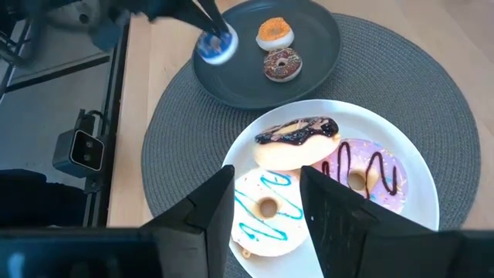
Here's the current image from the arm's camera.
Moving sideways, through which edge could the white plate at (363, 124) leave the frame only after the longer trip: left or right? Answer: left
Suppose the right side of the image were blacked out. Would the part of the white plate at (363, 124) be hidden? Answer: yes
